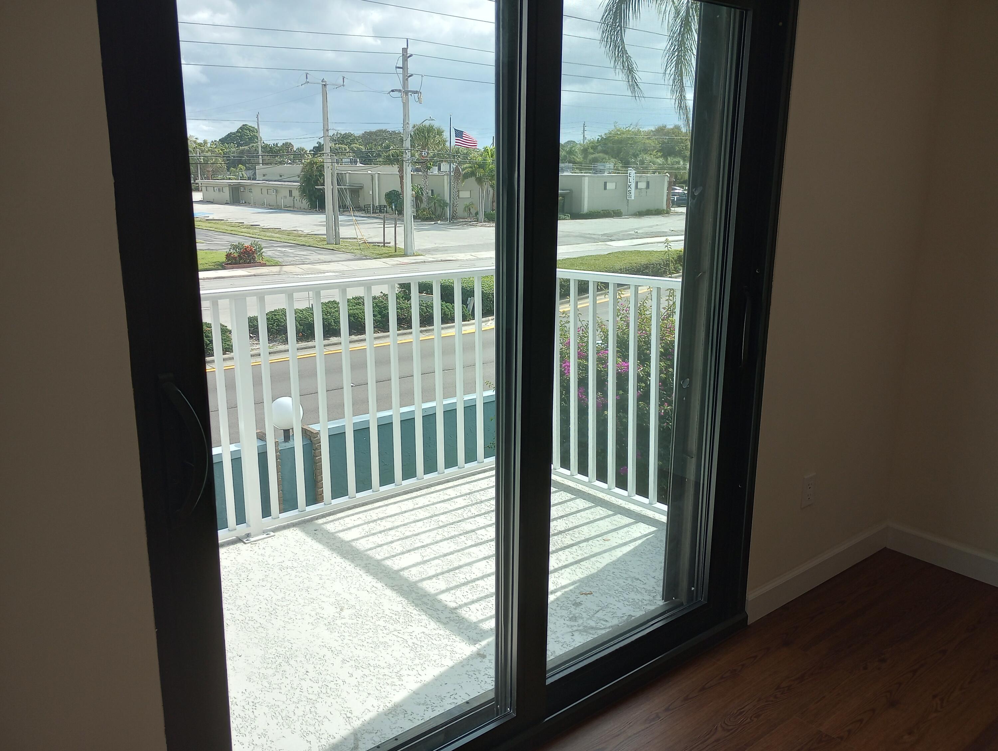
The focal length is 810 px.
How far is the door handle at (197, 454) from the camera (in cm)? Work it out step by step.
Edge pixels: (169, 373), (189, 515)
Real size ≈ 24.5 cm
Apparent size = √((189 − 169)² + (515 − 373)²) = 143 px
Depth = focal length × real size / apparent size = 810 × 24.5 / 143 = 138.8 cm
